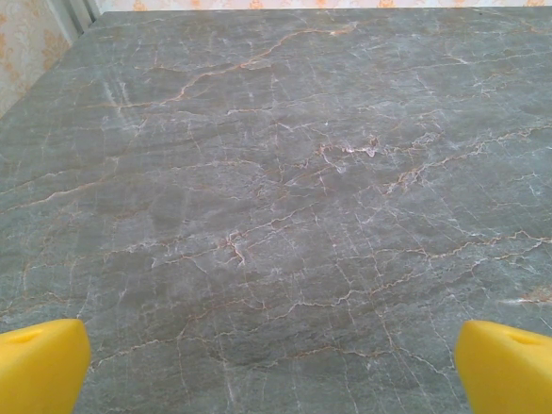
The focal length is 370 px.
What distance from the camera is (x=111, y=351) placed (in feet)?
0.562

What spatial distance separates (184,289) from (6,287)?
0.099 m

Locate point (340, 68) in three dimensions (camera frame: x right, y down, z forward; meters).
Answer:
(0.054, -0.116, 0.309)

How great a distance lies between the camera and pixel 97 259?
0.204 m

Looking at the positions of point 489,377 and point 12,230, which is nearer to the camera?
point 489,377

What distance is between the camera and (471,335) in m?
0.090

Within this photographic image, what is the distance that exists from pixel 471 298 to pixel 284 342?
91 millimetres

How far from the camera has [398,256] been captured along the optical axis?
0.194 m

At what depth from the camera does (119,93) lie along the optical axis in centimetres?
30.8

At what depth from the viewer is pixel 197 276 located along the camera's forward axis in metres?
0.193

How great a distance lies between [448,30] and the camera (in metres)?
0.337

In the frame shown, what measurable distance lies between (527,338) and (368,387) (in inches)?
3.51

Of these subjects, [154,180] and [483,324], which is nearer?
[483,324]

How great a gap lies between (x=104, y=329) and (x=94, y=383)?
2.4 centimetres

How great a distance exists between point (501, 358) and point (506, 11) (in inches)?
15.36

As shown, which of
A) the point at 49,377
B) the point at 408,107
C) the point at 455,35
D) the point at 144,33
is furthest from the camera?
the point at 144,33

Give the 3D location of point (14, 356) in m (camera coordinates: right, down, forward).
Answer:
(-0.051, 0.029, 0.070)

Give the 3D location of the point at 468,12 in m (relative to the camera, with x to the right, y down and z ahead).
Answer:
(0.186, -0.188, 0.357)

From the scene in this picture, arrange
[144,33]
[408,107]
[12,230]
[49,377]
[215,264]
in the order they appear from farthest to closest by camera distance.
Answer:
[144,33] > [408,107] > [12,230] > [215,264] > [49,377]

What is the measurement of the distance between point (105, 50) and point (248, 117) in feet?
0.634

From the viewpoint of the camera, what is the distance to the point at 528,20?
0.340 meters

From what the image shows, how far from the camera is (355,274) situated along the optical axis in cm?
18.8

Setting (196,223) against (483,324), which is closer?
(483,324)
